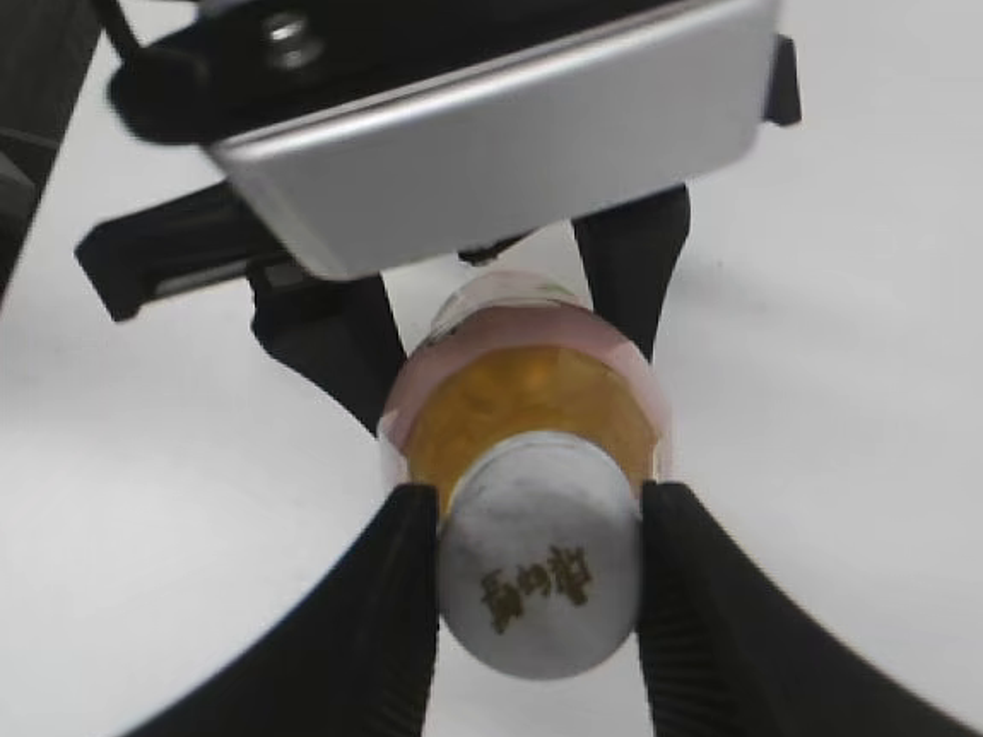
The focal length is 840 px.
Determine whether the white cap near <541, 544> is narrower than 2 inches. Yes.
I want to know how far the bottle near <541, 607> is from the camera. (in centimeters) 10.5 centimeters.
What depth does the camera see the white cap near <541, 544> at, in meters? 0.103 meters.
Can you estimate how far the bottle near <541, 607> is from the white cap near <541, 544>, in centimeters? 0.8 centimeters.
